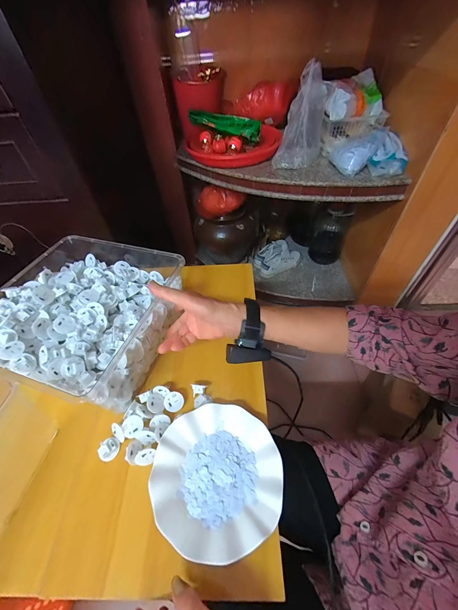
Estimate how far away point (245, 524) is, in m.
0.357
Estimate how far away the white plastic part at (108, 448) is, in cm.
40.0
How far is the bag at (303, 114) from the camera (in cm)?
81.9
